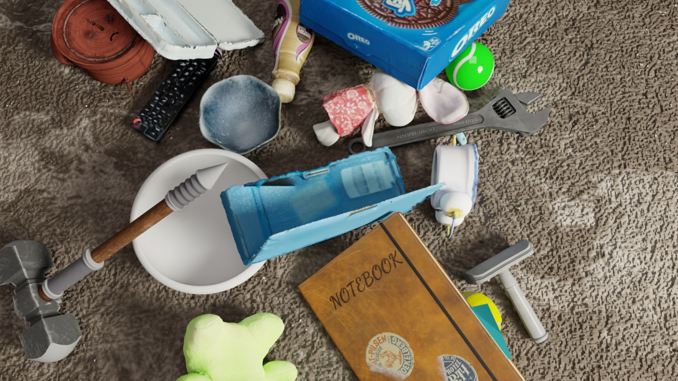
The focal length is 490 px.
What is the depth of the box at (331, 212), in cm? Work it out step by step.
Edge pixels: (237, 251), (444, 183)
True span ~ 24.7 cm
Span in pixels = sqrt((444 - 237)**2 + (251 - 183)**2) = 218 px
Distance = focal length * true span / span in pixels = 490 * 24.7 / 218 = 55.5 cm
